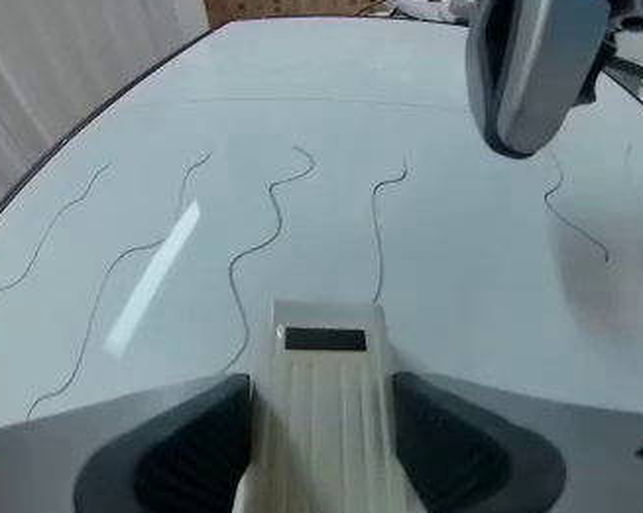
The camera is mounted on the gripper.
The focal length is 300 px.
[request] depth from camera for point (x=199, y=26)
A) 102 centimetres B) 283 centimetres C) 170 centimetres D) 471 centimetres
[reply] C) 170 centimetres
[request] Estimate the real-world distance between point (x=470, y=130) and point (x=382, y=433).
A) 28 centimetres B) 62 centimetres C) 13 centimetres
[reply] A) 28 centimetres
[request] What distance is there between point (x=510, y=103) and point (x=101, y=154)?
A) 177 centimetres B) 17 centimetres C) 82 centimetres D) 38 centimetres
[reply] D) 38 centimetres
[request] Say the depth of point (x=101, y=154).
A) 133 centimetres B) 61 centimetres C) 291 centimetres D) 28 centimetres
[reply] D) 28 centimetres
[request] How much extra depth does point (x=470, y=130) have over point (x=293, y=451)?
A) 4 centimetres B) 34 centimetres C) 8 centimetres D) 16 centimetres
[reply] D) 16 centimetres
